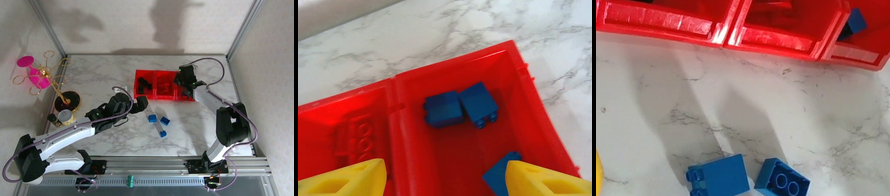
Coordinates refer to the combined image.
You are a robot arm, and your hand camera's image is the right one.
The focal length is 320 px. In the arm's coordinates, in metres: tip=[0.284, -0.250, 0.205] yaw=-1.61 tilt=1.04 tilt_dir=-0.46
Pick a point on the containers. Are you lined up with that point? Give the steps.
Containers: pixel (661, 22)
Going straight down, the gripper lands at: (618, 180)
Gap right in the picture ≈ 0.006 m
Gap up in the picture ≈ 0.124 m
Picture right, in the arm's axes = (cos(yaw), sin(yaw)) = (cos(-1.61), sin(-1.61)) = (-0.039, -0.999)
Picture up, in the arm's axes = (-sin(yaw), cos(yaw)) = (0.999, -0.039)
Move = gap right * picture right + gap up * picture up = 0.006 * (-0.039, -0.999) + 0.124 * (0.999, -0.039) = (0.124, -0.011) m
Target = tip + move = (0.284, -0.250) + (0.124, -0.011) = (0.408, -0.261) m
Distance to move = sqrt(0.124^2 + (-0.011)^2) = 0.124 m
Lined up (within 0.02 m)? 0.124 >= 0.02, so no
